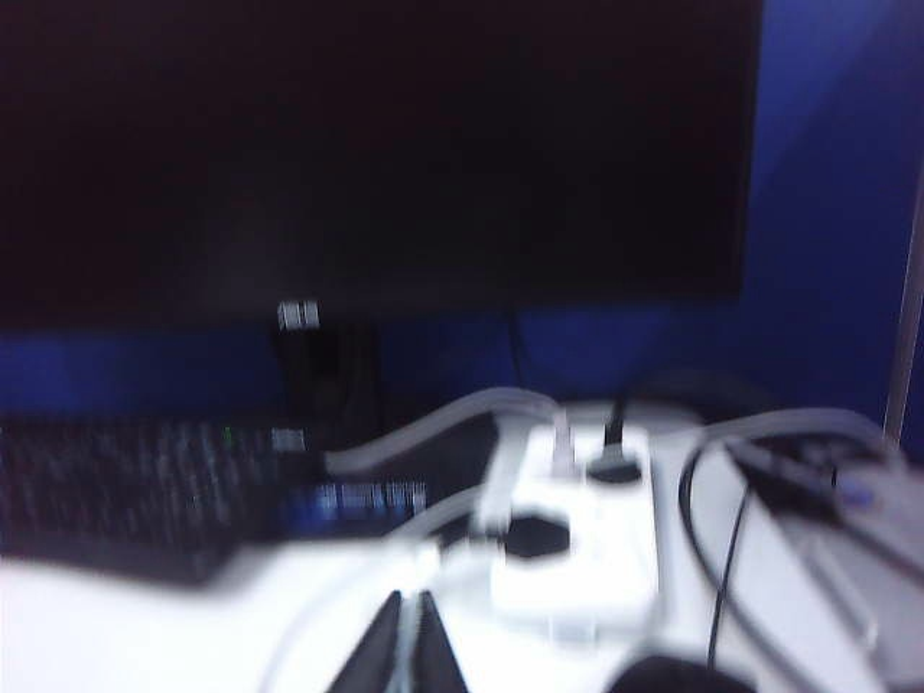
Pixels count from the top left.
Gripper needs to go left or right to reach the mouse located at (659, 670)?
right
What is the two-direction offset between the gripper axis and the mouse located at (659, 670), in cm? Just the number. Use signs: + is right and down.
(8.8, 18.5)
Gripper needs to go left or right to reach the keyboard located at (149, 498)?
left
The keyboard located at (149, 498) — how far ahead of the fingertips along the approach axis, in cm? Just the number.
26.6
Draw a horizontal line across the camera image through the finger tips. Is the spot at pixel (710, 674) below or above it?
below
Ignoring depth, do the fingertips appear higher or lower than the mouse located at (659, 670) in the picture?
higher
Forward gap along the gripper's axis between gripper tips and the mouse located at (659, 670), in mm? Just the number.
108
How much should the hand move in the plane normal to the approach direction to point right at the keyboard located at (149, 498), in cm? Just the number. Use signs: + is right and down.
(-21.8, 24.7)
